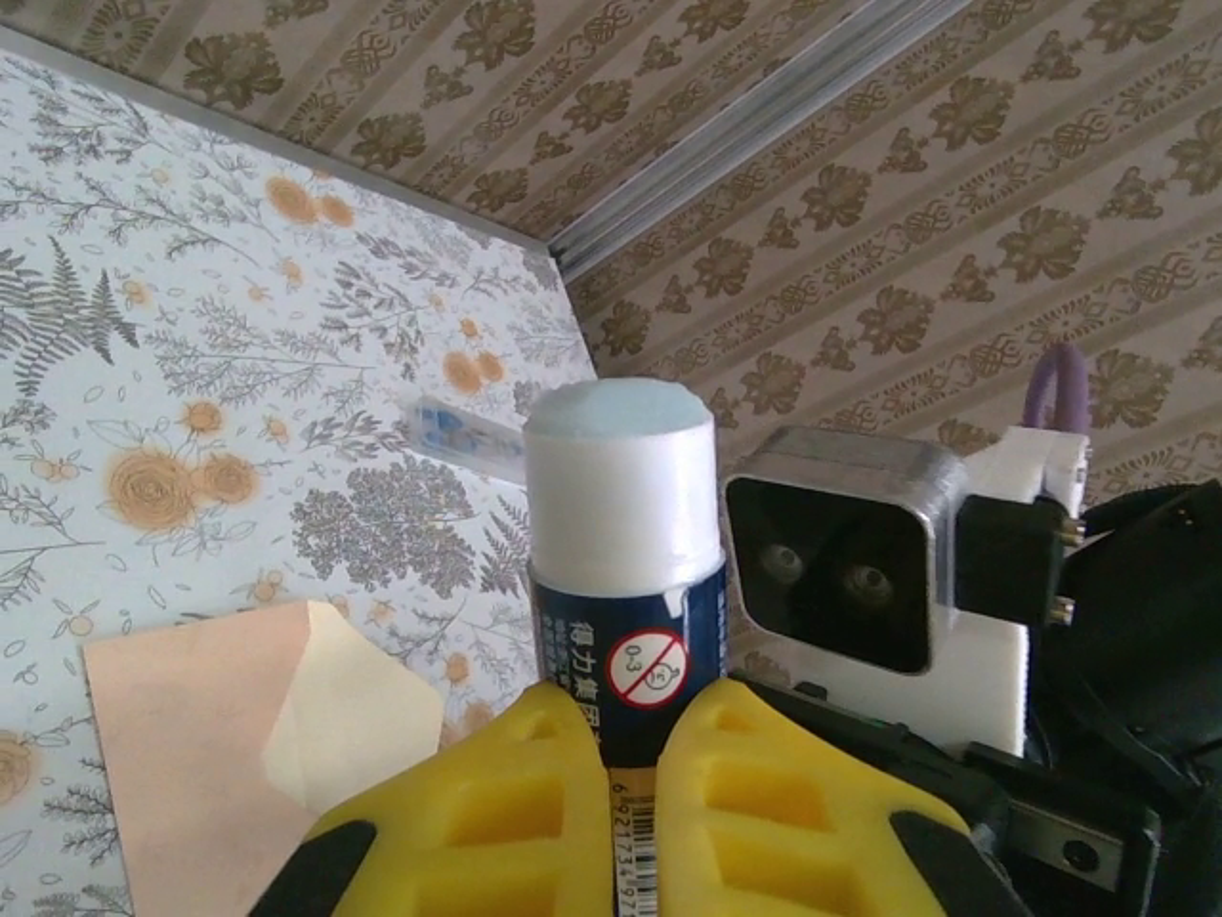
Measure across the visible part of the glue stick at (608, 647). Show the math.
Physical span ≈ 2.1 cm
Edge pixels: (538, 651), (723, 643)
Span in pixels = √((723 - 538)² + (651 - 643)²) = 185 px
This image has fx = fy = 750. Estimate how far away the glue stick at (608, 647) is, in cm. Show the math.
Distance from the camera = focal length × physical span / span in pixels = 750 × 2.1 / 185 = 8.5 cm
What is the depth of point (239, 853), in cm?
34.6
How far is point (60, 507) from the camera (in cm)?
34.7
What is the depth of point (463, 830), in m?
0.073
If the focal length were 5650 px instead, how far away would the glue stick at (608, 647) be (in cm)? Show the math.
Distance from the camera = focal length × physical span / span in pixels = 5650 × 2.1 / 185 = 64.1 cm
